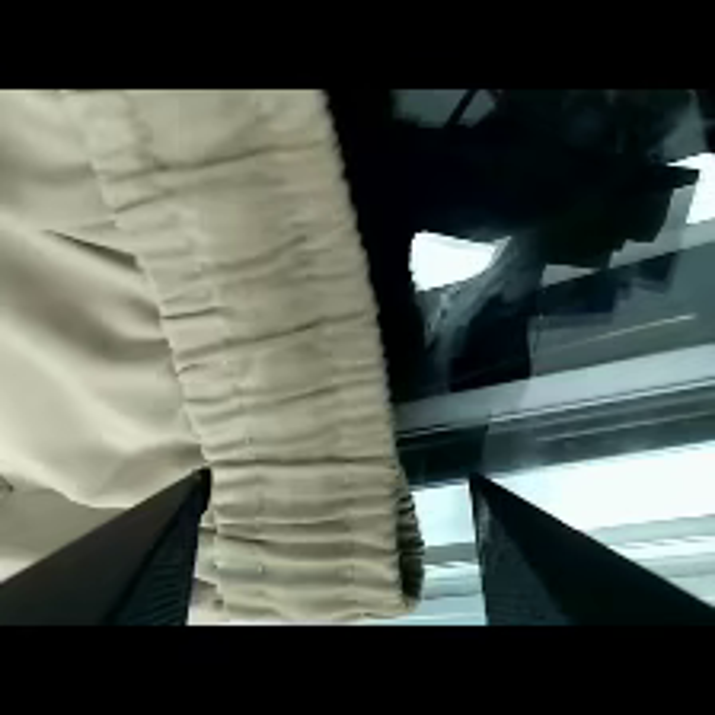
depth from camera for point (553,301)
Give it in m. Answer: 0.185 m
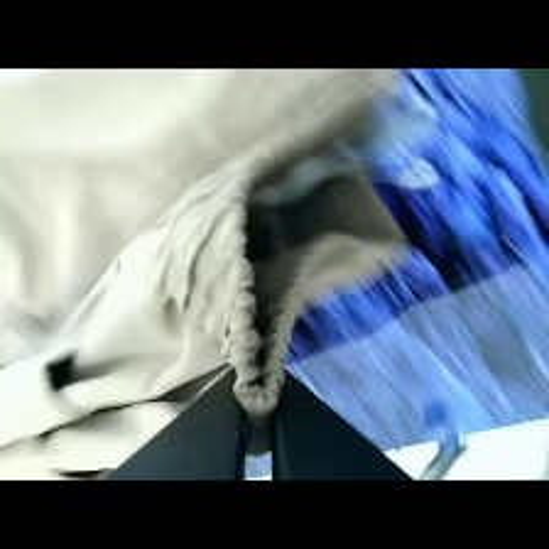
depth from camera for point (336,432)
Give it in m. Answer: 0.120 m
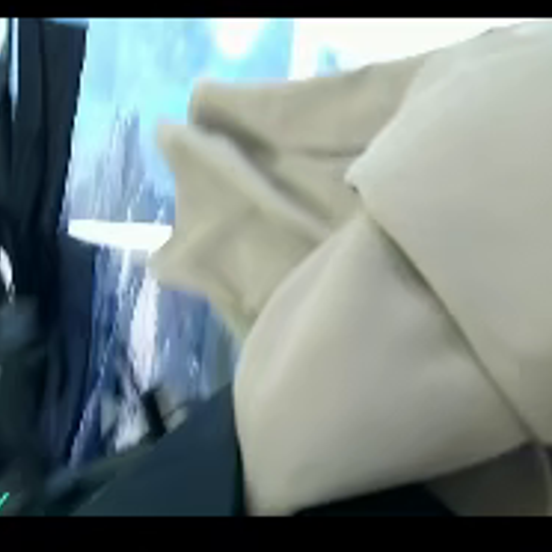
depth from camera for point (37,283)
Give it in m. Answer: 0.821 m
